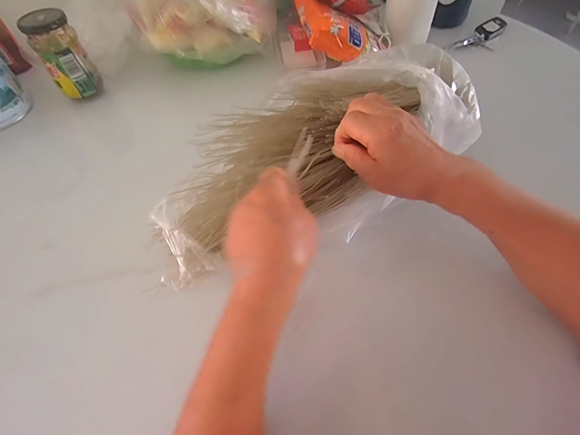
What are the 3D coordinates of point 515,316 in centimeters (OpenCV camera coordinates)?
(22.0, 9.6, 30.8)

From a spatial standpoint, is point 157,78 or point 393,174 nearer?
point 393,174

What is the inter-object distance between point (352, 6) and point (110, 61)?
1.465 feet

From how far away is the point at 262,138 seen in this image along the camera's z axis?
13.56 inches

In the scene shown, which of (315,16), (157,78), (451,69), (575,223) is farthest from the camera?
(157,78)

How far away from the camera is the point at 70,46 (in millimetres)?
494

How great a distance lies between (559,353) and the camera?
0.288m

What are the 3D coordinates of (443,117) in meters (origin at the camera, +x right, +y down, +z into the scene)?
(0.157, -0.103, 0.325)

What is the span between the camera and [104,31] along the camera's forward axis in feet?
1.946

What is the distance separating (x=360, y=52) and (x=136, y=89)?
1.330ft

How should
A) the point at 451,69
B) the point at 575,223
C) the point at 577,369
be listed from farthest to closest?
the point at 451,69, the point at 577,369, the point at 575,223

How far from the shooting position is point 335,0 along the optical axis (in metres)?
0.528

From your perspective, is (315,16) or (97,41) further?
(97,41)

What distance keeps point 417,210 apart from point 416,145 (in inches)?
2.94

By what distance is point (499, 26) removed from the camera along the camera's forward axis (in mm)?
600

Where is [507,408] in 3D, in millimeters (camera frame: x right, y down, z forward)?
(208, 183, 302)

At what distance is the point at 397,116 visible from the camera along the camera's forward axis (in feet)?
0.928

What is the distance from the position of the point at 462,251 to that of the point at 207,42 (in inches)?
19.78

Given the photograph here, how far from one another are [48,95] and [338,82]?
55.9cm

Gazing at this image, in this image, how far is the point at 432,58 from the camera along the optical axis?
1.159 feet

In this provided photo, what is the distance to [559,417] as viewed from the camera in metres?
0.281

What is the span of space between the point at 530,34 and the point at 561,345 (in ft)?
2.015

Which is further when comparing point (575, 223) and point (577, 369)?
point (577, 369)
